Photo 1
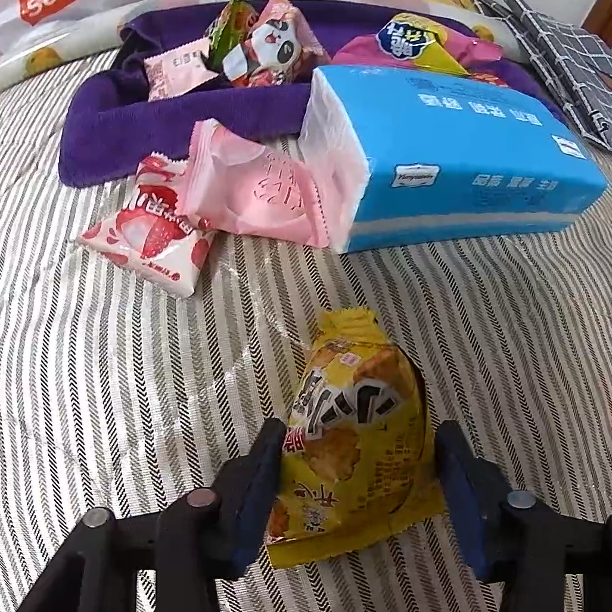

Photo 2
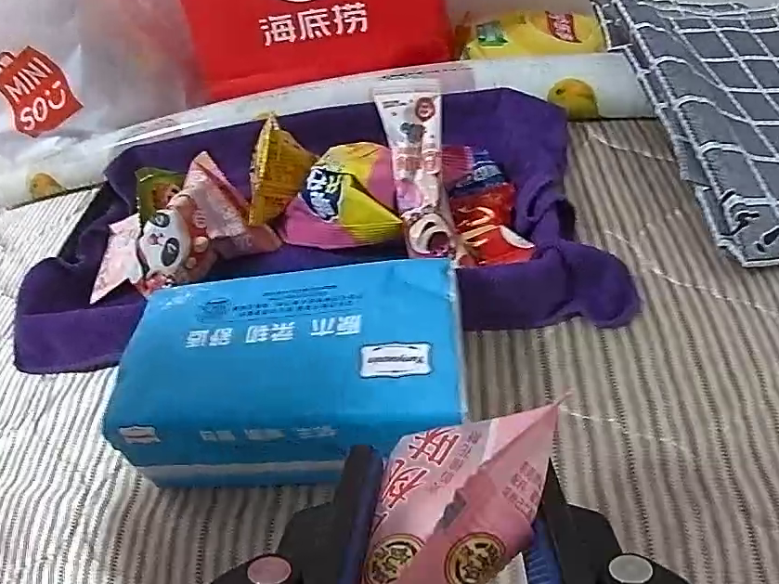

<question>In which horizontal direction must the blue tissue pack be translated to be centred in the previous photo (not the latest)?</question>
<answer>left</answer>
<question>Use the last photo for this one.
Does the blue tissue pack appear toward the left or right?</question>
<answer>left</answer>
